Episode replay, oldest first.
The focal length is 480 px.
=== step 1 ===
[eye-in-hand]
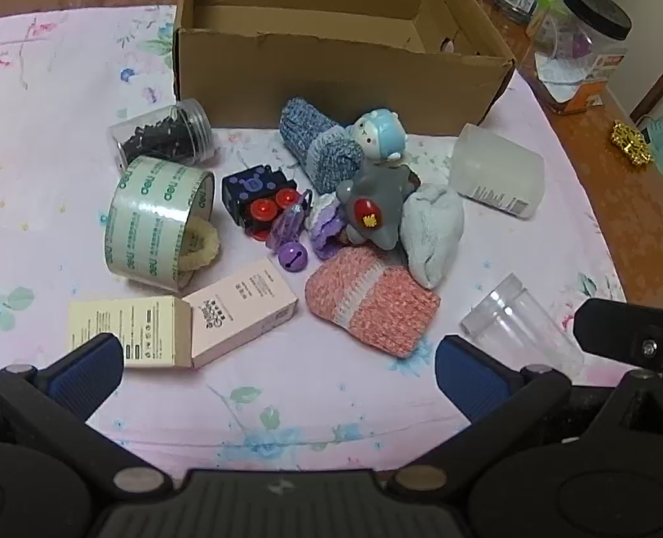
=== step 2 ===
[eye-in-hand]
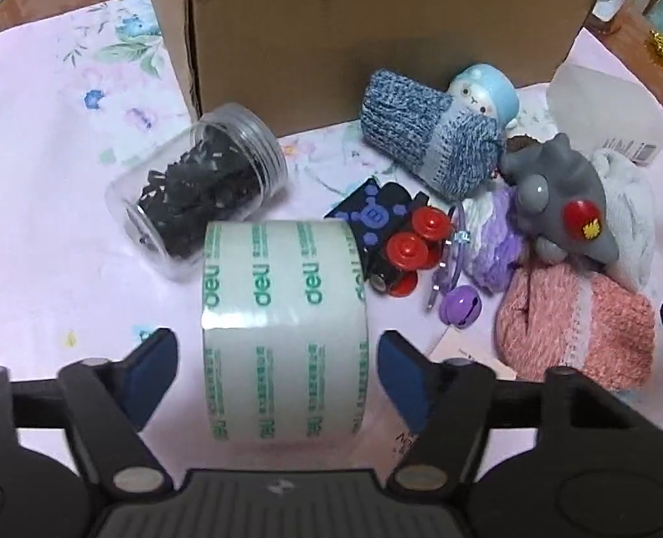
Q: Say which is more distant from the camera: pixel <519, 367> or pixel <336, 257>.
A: Pixel <519, 367> sits farther back.
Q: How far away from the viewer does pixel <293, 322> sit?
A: It's roughly 0.135 m from the lens.
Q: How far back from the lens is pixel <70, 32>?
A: Roughly 0.306 m from the viewpoint.
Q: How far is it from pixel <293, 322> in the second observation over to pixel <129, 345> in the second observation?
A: roughly 0.106 m
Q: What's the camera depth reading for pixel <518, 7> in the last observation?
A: 0.245 m or so.
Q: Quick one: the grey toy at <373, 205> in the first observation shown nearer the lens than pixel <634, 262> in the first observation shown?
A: yes
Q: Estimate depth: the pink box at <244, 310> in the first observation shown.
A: About 0.294 m.
